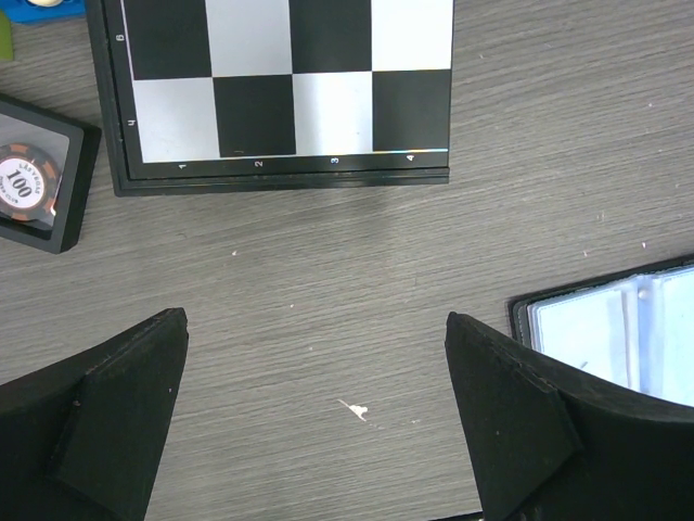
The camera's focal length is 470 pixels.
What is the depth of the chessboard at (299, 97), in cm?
21.2
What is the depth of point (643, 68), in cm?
24.6
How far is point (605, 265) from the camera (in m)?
0.276
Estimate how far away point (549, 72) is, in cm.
24.5
